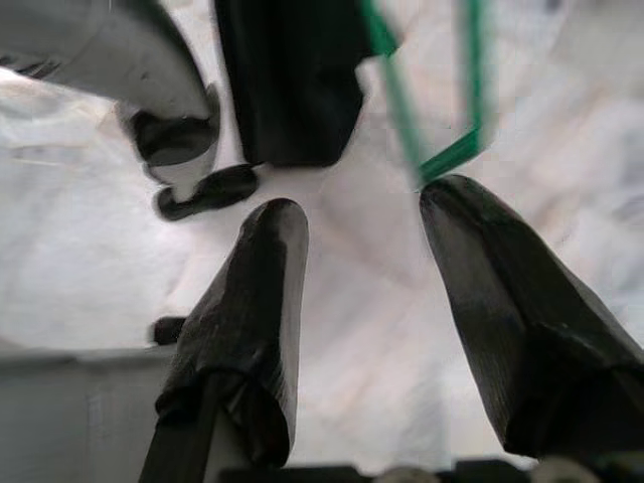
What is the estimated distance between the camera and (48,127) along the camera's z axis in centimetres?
74.9

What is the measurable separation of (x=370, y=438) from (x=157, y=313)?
411mm

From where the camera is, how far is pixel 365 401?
0.67m

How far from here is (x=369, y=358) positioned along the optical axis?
0.68 meters

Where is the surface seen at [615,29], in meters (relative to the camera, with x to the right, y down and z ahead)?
(0.648, -0.456, 0.891)

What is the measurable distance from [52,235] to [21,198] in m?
0.10

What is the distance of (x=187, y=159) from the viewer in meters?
0.42

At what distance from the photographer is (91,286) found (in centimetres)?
68.5

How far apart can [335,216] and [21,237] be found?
55.4cm

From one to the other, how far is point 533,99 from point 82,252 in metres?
0.94

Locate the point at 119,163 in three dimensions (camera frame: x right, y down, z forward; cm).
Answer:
(-37.5, -13.1, 73.4)

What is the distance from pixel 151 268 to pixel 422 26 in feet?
2.40

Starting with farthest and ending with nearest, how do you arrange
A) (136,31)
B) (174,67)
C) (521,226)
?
(174,67) > (136,31) > (521,226)

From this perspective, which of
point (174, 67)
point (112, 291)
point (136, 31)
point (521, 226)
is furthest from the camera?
point (112, 291)

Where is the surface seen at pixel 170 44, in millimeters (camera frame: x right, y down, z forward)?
(-110, -137, 288)

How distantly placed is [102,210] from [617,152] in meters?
1.02

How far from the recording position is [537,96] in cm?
85.1

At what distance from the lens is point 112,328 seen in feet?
2.21

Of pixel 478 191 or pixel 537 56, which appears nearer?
pixel 478 191

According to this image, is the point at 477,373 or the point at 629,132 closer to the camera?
the point at 477,373

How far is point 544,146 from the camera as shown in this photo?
825mm

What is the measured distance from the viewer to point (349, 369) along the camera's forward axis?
67.7 cm
